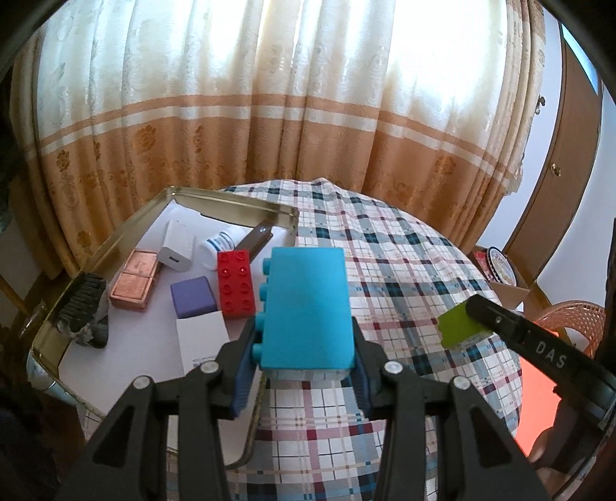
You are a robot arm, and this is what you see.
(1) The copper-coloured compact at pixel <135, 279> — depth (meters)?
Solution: ~0.194 m.
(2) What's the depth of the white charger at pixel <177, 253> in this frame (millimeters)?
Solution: ~220 mm.
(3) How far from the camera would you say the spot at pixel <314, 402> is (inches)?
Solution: ~6.8 in.
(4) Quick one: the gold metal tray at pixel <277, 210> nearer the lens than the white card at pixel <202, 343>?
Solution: No.
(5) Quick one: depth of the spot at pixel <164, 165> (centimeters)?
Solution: ~60.1 cm.
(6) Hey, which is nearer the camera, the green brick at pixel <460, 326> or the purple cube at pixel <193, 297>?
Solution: The green brick.
